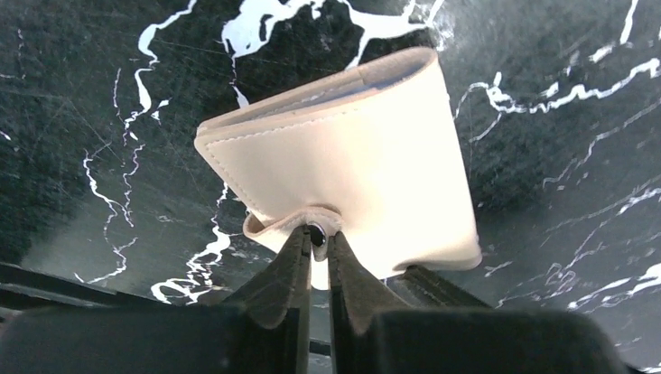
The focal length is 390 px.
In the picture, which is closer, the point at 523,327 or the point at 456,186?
the point at 523,327

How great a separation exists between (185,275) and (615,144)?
19.8 centimetres

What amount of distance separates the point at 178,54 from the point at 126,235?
104 millimetres

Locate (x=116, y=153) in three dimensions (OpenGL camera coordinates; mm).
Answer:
(-77, 12, -139)

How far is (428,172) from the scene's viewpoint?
4.95 inches

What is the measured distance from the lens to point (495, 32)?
104mm

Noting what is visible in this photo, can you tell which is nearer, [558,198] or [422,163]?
[422,163]

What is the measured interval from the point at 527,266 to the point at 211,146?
16.1cm

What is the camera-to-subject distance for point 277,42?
4.21 inches

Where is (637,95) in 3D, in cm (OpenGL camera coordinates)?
(9.2, 2.8, -11.7)

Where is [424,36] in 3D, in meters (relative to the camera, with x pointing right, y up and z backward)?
(0.025, 0.040, -0.105)

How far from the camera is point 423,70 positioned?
0.330 ft

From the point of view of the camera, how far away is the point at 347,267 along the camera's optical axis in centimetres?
10.3

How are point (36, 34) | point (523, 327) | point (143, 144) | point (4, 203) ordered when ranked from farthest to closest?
point (4, 203)
point (143, 144)
point (36, 34)
point (523, 327)

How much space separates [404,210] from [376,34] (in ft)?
0.20

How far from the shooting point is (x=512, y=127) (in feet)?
0.42

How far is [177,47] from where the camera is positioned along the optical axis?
0.11m

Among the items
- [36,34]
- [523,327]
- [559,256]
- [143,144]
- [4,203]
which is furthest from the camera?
[559,256]

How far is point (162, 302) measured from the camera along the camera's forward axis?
0.23 m

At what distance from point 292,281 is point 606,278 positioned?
0.19 meters

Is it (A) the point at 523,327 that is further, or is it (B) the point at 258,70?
(B) the point at 258,70

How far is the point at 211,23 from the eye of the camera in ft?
0.34
